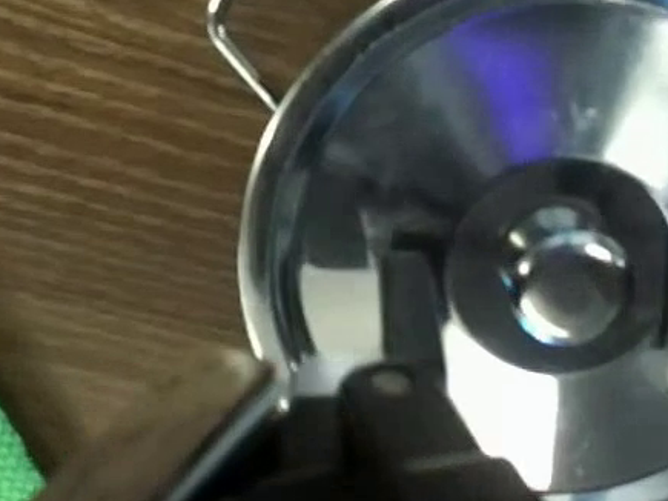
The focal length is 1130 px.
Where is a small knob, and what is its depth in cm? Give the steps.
Location: (567, 274)
Opposite edges: (547, 206), (586, 340)
Size in the image = sqrt((586 - 547)**2 + (340 - 206)**2) = 140 px
Physical size ~ 2.2 cm
Depth = focal length * physical size / size in the image = 1130 * 2.2 / 140 = 17.8 cm
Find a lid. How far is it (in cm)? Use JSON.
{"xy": [573, 92], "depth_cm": 17.8}
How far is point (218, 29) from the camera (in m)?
0.20
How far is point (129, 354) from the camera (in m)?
0.22
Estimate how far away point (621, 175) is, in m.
0.18
